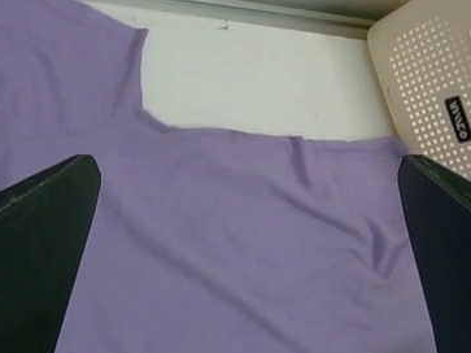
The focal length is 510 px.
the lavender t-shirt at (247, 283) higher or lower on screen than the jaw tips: lower
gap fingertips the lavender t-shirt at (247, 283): 14.2 inches
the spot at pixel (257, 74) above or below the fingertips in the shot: above
